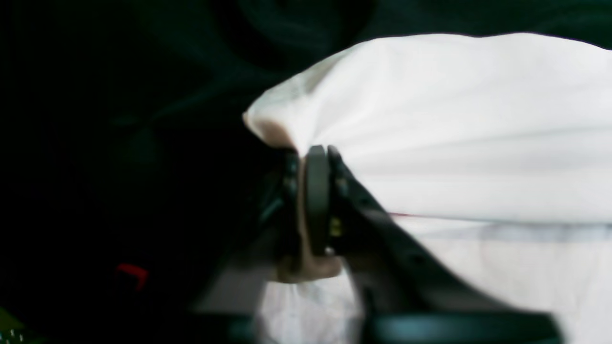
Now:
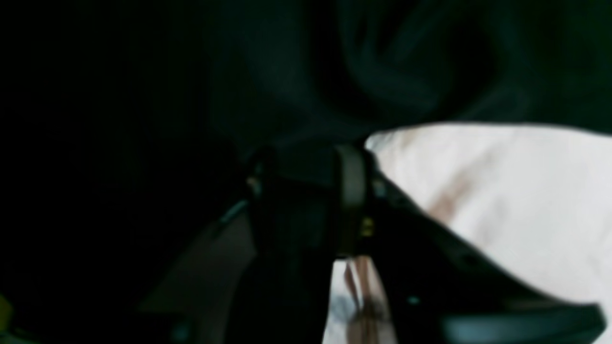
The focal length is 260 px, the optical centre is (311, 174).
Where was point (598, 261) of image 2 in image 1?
[508, 159]
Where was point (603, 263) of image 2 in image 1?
[513, 160]
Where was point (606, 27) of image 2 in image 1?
out of view
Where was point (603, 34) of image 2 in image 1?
out of view
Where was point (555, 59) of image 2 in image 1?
out of view
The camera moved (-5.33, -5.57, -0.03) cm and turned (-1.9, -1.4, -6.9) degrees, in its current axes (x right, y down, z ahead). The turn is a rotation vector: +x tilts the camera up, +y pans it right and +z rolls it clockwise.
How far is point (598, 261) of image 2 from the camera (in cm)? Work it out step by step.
In image 1: (508, 159)
Lens distortion: too large to triangulate
Estimated depth ≈ 16.3 cm
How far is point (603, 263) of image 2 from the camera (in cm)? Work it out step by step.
In image 1: (513, 160)
Lens distortion: too large to triangulate
Estimated depth ≈ 16.2 cm
